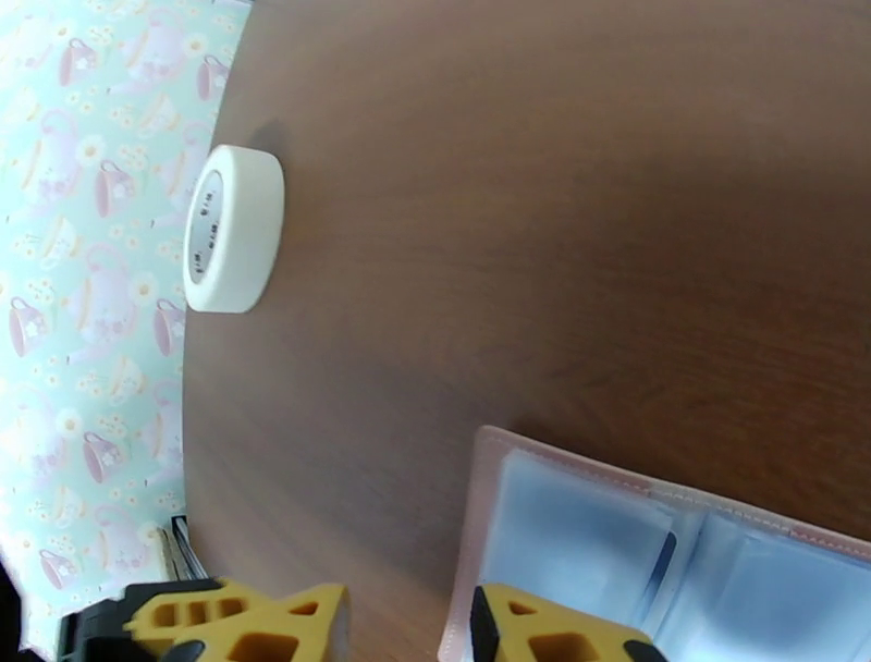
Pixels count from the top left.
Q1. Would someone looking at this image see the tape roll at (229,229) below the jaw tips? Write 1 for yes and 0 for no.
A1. 0.

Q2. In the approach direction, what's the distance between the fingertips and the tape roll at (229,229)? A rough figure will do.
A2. Something like 19 cm.

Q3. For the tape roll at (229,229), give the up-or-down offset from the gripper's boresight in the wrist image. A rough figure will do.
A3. Estimate: 4 cm up.

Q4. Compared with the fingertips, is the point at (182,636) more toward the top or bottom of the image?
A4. The point at (182,636) is nearer the bottom of the image than the fingertips.

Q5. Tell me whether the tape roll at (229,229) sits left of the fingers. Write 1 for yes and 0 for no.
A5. 1

